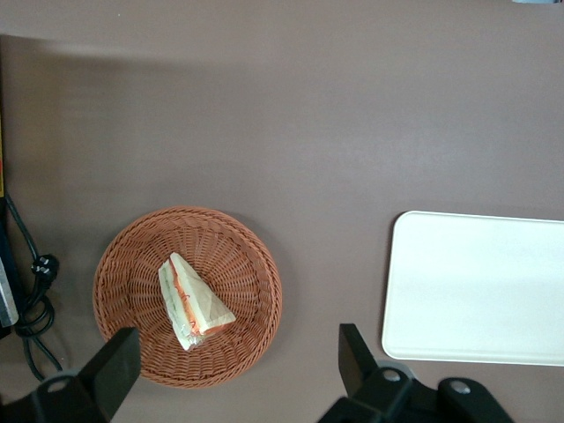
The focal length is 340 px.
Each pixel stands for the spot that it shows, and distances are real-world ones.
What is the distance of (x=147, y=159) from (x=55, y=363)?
15.18 inches

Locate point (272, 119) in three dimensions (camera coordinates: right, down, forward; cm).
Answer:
(-1.9, -16.0, 56.5)

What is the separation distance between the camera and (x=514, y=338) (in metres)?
0.62

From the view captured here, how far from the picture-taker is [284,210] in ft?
1.91

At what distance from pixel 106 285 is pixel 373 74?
0.55m

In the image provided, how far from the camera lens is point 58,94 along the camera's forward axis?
54.8 cm

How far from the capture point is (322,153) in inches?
22.60

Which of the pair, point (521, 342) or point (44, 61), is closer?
point (44, 61)

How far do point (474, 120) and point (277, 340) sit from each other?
0.51m

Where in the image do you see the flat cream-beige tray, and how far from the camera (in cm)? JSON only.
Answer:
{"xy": [476, 291], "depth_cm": 60.7}

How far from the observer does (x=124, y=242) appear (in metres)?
0.52

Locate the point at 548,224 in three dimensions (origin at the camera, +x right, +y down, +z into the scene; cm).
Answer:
(46.7, 1.5, 60.0)

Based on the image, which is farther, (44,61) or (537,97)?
(537,97)

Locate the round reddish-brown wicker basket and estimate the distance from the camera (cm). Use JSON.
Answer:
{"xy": [132, 256], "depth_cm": 55.3}

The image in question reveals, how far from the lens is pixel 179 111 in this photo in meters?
0.56

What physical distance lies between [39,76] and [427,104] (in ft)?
2.09

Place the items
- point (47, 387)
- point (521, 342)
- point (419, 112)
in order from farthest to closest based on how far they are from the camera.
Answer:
1. point (521, 342)
2. point (419, 112)
3. point (47, 387)

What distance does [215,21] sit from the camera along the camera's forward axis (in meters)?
0.55

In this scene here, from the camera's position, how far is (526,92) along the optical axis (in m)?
0.58
